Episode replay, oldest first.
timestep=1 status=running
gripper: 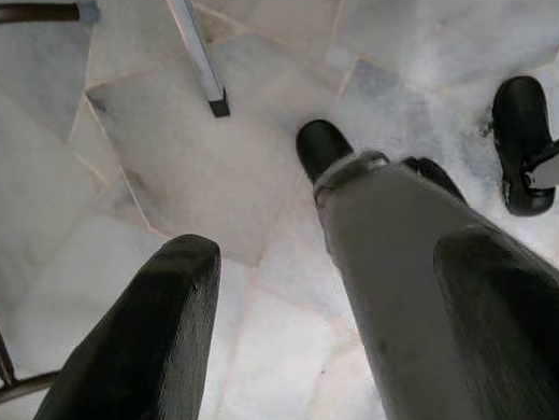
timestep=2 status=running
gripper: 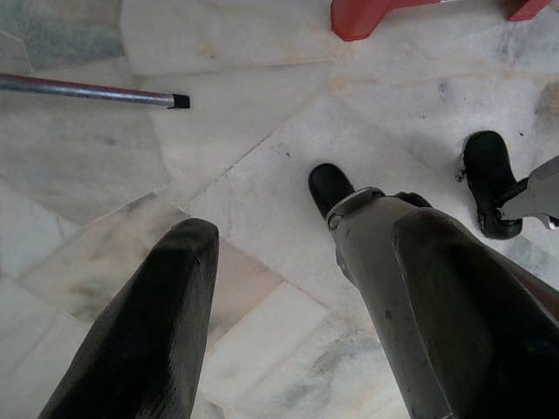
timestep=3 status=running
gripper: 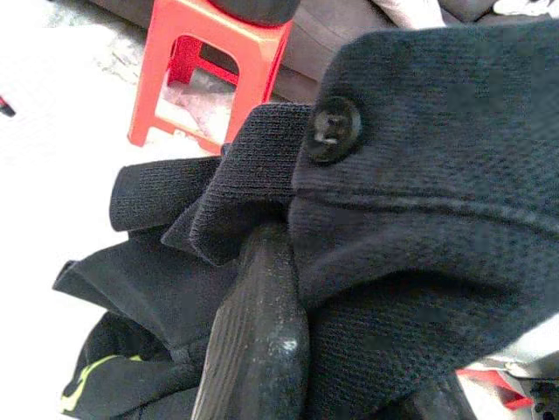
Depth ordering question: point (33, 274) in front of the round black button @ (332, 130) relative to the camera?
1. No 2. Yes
1. No

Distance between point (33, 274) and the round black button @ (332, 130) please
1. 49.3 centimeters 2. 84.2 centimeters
2. 84.2 centimeters

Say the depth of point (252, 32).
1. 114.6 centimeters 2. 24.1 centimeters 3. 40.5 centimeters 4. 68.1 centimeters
4. 68.1 centimeters

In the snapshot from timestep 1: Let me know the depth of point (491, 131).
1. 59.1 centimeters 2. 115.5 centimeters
1. 59.1 centimeters

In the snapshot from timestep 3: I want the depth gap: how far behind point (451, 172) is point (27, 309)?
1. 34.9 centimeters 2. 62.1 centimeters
2. 62.1 centimeters

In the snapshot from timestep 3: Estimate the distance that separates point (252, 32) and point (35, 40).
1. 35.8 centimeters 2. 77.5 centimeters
2. 77.5 centimeters

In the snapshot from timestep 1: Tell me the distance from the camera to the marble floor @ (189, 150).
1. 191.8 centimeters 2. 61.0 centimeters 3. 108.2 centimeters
2. 61.0 centimeters

